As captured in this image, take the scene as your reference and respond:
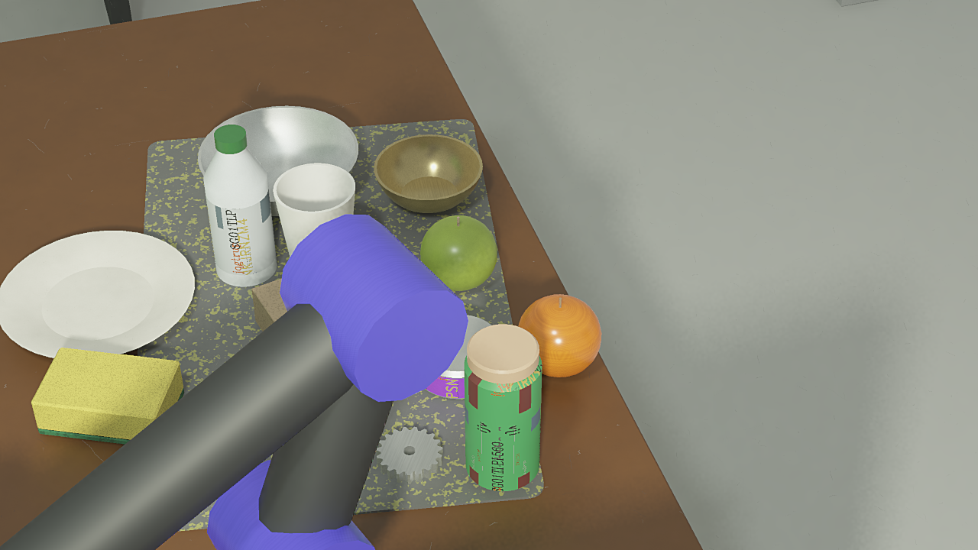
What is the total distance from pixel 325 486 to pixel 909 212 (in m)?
2.003

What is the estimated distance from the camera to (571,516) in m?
1.450

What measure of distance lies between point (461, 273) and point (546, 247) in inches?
49.47

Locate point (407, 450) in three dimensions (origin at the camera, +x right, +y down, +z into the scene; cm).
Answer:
(-7.2, 15.5, 149.6)

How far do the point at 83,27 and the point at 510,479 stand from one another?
7.298ft

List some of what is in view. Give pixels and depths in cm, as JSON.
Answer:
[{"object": "sponge", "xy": [105, 395], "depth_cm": 150.1}, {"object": "gear", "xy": [414, 463], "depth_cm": 147.8}]

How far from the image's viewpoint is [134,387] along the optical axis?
1508 mm

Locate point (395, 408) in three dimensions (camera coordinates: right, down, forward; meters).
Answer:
(-0.085, 0.121, 1.544)

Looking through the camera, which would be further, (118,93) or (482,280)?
(118,93)

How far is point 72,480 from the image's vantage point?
1482mm

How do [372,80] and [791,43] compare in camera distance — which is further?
[791,43]

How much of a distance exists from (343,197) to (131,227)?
0.244 metres

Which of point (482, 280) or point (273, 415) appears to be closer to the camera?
point (273, 415)

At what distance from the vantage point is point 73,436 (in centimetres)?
151.4

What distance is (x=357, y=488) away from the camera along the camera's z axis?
3.816ft

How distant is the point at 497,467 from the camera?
1.440 meters

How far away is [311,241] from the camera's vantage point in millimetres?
1109

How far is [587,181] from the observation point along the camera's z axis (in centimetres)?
301.4
